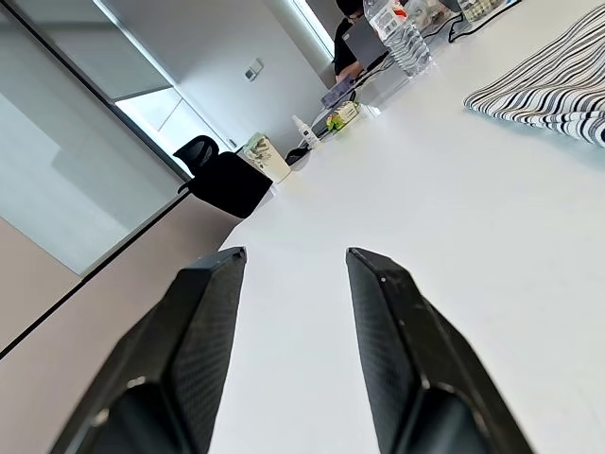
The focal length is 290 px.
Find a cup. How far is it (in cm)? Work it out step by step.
Position in the image: (267, 157)
Edges: (258, 167), (276, 149)
Span in the image = sqrt((276 - 258)^2 + (167 - 149)^2) = 25 px
Physical span: about 7.9 cm
Depth = focal length * physical span / span in the image = 290 * 7.9 / 25 = 91.6 cm
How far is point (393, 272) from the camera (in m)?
0.072
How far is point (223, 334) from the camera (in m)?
0.076
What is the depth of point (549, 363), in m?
0.115
